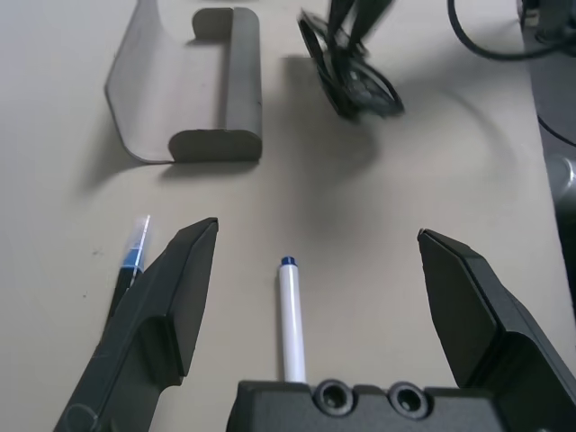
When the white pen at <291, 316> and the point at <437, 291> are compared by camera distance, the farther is the white pen at <291, 316>.
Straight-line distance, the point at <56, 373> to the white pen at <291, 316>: 11 cm.
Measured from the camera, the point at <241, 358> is 16 cm away.
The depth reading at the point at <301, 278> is 19 cm.
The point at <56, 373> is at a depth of 16 cm.
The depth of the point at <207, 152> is 23 cm.
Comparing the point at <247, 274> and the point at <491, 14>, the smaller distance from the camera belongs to the point at <247, 274>.
